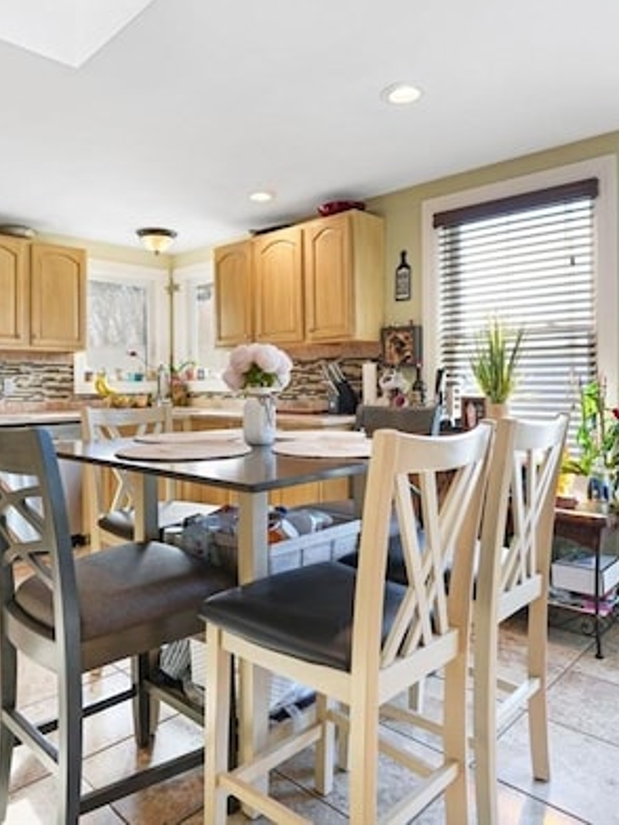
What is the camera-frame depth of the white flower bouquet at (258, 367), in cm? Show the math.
Edge pixels: (225, 367), (293, 367)
Physical size across the view: about 21.3 cm
Size in the image = 293 - 225 = 68 px
Focal length: about 620 px
Depth = focal length * physical size / size in the image = 620 * 21.3 / 68 = 194.2 cm
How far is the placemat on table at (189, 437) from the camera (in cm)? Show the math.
Edge pixels: (135, 437), (244, 439)
Physical size across the view: about 37.5 cm
Size in the image = sqrt((244 - 135)^2 + (439 - 437)^2) = 109 px
Depth = focal length * physical size / size in the image = 620 * 37.5 / 109 = 213.3 cm
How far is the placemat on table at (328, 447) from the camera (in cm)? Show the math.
Edge pixels: (273, 445), (371, 445)
Physical size across the view: about 30.0 cm
Size in the image = 371 - 273 = 98 px
Depth = focal length * physical size / size in the image = 620 * 30.0 / 98 = 189.8 cm
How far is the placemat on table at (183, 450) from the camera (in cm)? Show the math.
Edge pixels: (115, 454), (251, 450)
Physical size across the view: about 39.3 cm
Size in the image = sqrt((251 - 115)^2 + (454 - 450)^2) = 136 px
Depth = focal length * physical size / size in the image = 620 * 39.3 / 136 = 179.2 cm
